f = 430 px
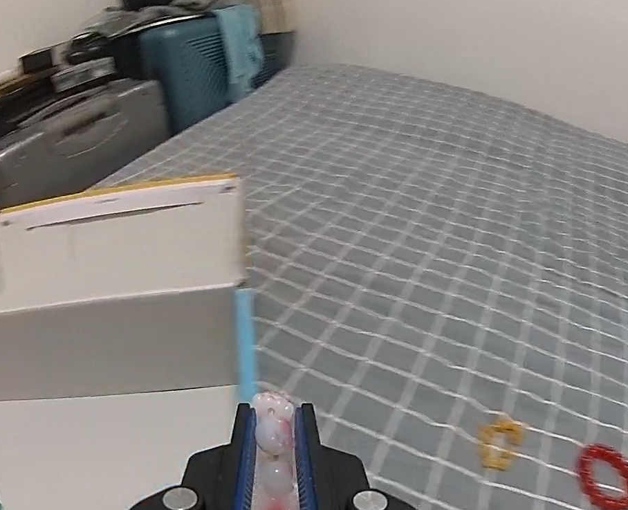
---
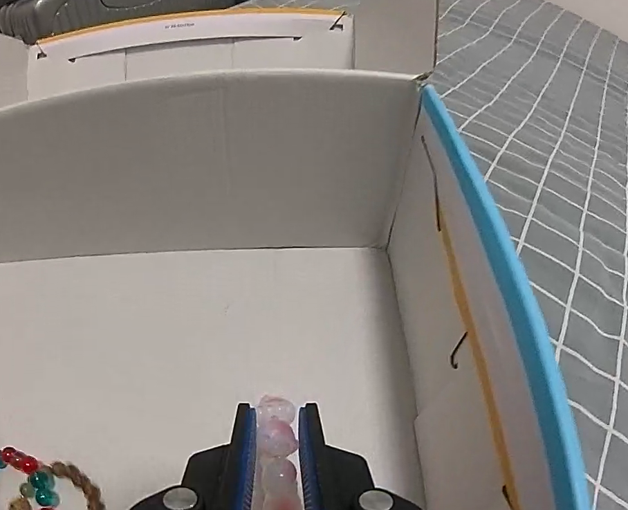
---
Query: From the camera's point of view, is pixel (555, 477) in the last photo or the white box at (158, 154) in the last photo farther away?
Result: the white box at (158, 154) in the last photo
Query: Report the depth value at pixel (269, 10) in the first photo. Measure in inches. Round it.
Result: 41 in
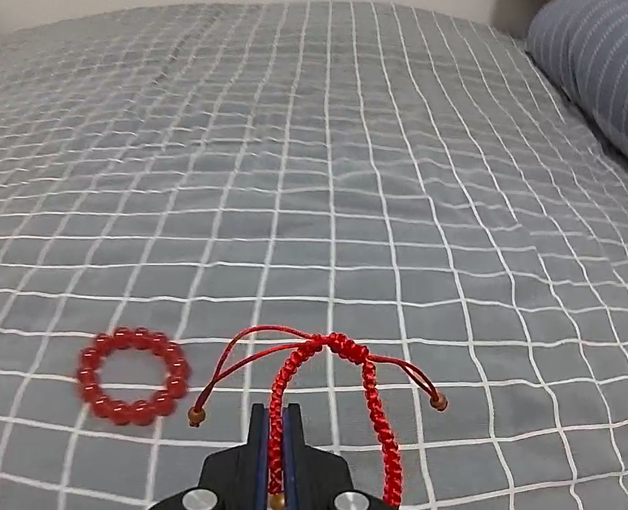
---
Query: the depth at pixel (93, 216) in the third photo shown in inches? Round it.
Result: 14 in
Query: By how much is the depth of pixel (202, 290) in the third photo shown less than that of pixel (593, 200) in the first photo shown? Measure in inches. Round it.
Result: 17 in
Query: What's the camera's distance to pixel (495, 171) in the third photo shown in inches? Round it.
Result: 19 in
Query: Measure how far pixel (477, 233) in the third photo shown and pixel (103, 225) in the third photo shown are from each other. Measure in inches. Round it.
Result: 13 in
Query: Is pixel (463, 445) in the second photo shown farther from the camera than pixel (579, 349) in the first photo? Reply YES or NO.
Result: NO
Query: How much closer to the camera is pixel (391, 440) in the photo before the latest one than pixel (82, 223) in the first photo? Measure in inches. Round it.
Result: 11 in
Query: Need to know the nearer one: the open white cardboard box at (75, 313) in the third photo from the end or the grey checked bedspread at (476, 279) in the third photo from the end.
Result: the open white cardboard box
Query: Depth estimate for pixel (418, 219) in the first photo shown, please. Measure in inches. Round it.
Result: 25 in
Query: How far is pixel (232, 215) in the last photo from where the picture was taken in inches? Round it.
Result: 14 in
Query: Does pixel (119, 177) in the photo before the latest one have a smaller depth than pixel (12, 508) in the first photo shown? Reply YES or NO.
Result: YES
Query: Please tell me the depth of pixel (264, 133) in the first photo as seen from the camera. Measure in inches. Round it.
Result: 35 in
